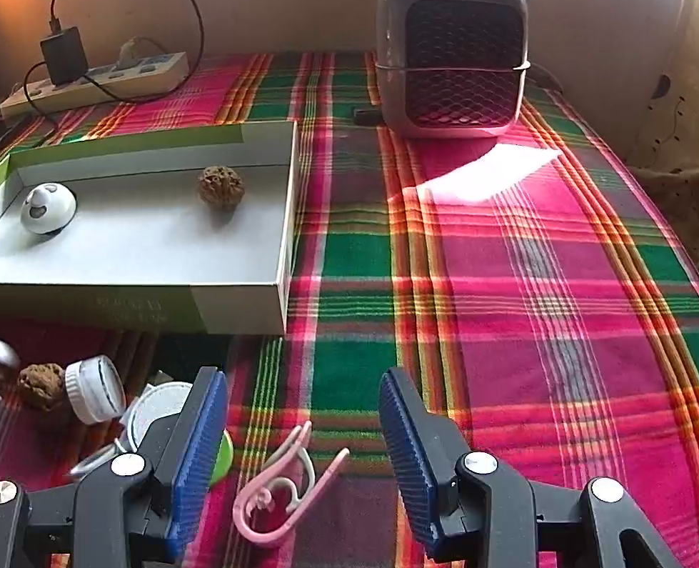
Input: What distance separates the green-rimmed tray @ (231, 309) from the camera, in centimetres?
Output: I'd estimate 18.5 centimetres.
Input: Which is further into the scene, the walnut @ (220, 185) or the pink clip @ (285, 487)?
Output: The walnut is more distant.
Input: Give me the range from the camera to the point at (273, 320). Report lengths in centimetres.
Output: The depth is 19.2 centimetres.
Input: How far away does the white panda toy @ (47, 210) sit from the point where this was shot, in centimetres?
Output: Approximately 24.1 centimetres.
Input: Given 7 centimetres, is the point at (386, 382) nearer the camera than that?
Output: nope
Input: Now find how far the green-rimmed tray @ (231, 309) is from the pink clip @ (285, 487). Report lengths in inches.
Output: I'd say 3.2 inches.
